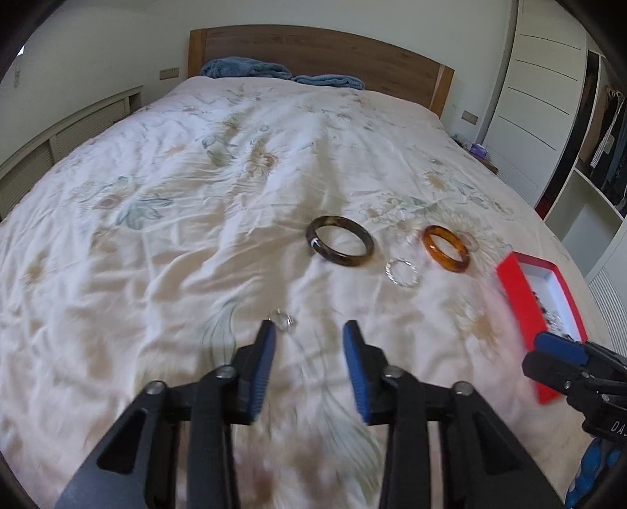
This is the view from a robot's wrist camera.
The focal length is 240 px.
[request] Tell me how far into the scene the point at <236, 220> sits, measured from the camera. (in cm)
[reply] Approximately 24.1 cm
[request] am i right that the point at <121, 268> is further from camera than the point at <369, 373>
[reply] Yep
[request] Give the depth of the point at <357, 113> relative to the camera. (in cm)
[reply] Approximately 79.4 cm
[request] How far is the point at <128, 336> from me, looking through this camera? (in cm)
[reply] Approximately 14.2 cm
[request] How far is the point at <277, 97> from where the picture was taken? (in cm)
[reply] Approximately 80.0 cm
[request] Quick one: depth of the point at <189, 311>? (in cm)
[reply] Approximately 16.6 cm
[request] Now find how far the point at <189, 311> is from the point at <369, 373>. (in cm)
[reply] Approximately 14.2 cm
